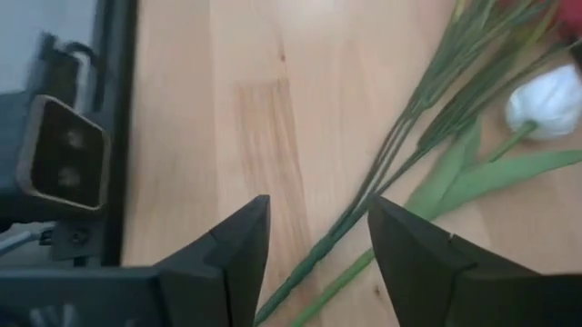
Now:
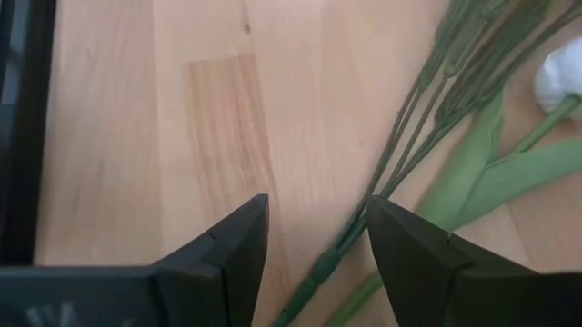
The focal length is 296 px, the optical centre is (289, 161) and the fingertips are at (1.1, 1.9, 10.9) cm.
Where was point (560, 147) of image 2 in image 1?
[521, 159]
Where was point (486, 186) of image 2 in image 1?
[460, 187]
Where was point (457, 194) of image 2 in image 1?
[436, 193]
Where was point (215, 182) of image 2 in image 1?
[257, 176]
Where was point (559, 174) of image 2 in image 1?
[517, 180]
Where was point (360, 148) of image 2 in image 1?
[367, 156]
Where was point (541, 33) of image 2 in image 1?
[508, 81]
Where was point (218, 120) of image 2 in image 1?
[260, 129]
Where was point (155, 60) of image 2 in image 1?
[212, 79]
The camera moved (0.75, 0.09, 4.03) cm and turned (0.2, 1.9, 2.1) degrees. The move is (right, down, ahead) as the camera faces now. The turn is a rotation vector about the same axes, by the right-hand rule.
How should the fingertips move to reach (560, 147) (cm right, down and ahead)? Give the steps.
In image 1: (521, 159)
Lens distortion: small
Corrected for the turn = (521, 159) rotated by (-0.2, -1.9, -2.1) degrees = (505, 152)
Disparity in x = 505 - 560 = -55 px
Pixels from centre = 505 - 289 = 216 px
Depth = (focal length × move right - pixels from centre × move ahead) / disparity = (296 × 0.75 - 216 × 4.03) / (-55) = (222 - 870.48) / (-55) = -648.48 / (-55) = 11.8 cm
Right of the camera = (x - centre x) × depth / focal length = (560 - 289) × 11.8 / 296 = 10.8 cm
Down from the camera = (y - centre y) × depth / focal length = (147 - 161) × 11.8 / 296 = -0.6 cm
From the fingertips = (right, down, depth) - fingertips = (10.8, -0.6, 11.8) - (1.1, 1.9, 10.9) = (9.7, -2.5, 0.9) cm
Between the fingers? no
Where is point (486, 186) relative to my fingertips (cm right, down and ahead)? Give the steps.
In image 1: (460, 187)
Lens distortion: small
Corrected for the turn = (460, 187) rotated by (-0.2, -1.9, -2.1) degrees = (448, 182)
Disparity in x = 448 - 486 = -38 px
Pixels from centre = 448 - 289 = 159 px
Depth = (focal length × move right - pixels from centre × move ahead) / disparity = (296 × 0.75 - 159 × 4.03) / (-38) = (222 - 640.77) / (-38) = -418.77 / (-38) = 11.0 cm
Right of the camera = (x - centre x) × depth / focal length = (486 - 289) × 11.0 / 296 = 7.3 cm
Down from the camera = (y - centre y) × depth / focal length = (186 - 161) × 11.0 / 296 = 0.9 cm
From the fingertips = (right, down, depth) - fingertips = (7.3, 0.9, 11.0) - (1.1, 1.9, 10.9) = (6.2, -1.0, 0.1) cm
Between the fingers? no
